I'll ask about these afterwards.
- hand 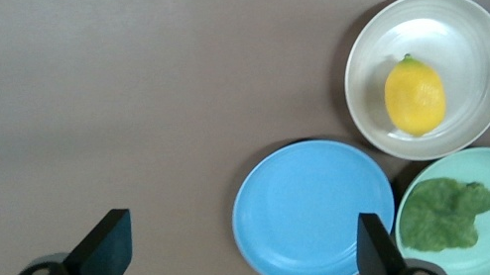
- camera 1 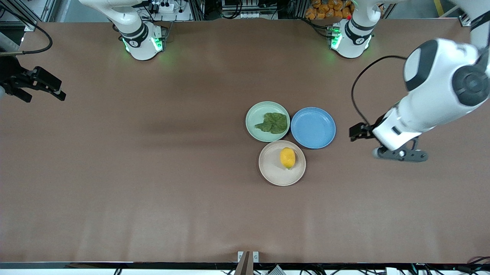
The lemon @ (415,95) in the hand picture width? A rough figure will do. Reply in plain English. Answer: roughly 7 centimeters
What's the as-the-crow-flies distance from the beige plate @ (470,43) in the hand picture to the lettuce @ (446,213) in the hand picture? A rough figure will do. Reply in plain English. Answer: They're about 22 centimeters apart.
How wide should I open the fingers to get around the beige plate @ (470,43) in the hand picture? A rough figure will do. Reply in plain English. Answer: Just about 20 centimeters.
